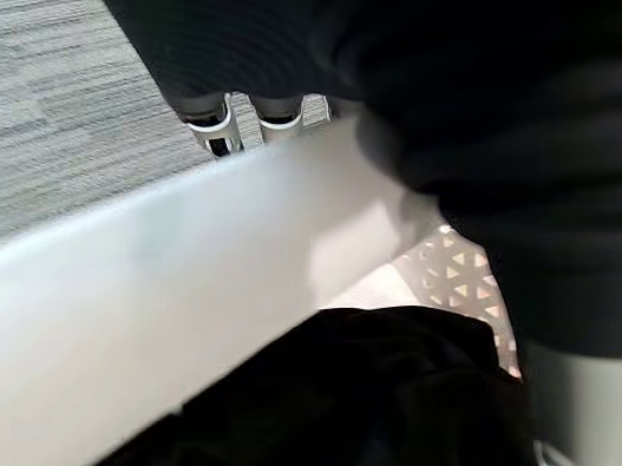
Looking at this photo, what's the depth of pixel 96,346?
2.8 in
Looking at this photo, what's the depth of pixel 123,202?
2.8 in
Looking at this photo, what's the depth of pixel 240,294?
3.2 in
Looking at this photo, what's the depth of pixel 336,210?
3.3 in
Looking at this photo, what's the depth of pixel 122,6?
2.7 in
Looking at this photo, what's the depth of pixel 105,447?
3.1 in
